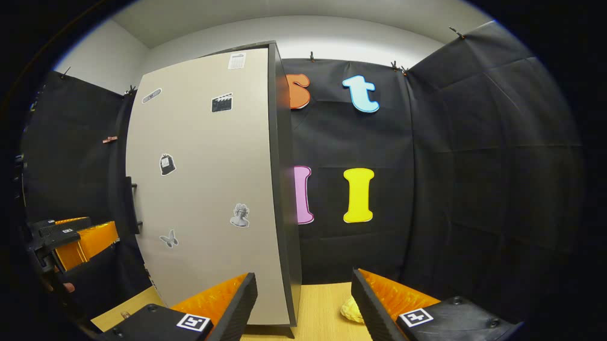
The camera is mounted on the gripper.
Would you say point column 271, row 56 sits under 7 inches away from the camera? -> no
How far does point column 340, row 252 lie from the point of view of this shot? -> 30.5 inches
If I'm looking through this camera, how far away is point column 440, row 216? -> 24.6 inches
For the log: distance between point column 271, row 56 and point column 448, row 118? -> 28.0 inches
Looking at this photo, is point column 448, row 118 or point column 194, row 190 farther from where the picture was taken? -> point column 448, row 118
Work out whether point column 170, row 294 or point column 450, row 105 is the more distant one. -> point column 450, row 105
Using depth, how far is point column 450, row 105 from point column 194, row 190? -> 35.9 inches
Could you tell me how far apart point column 440, row 216 and point column 170, row 294 really are? -> 38.0 inches
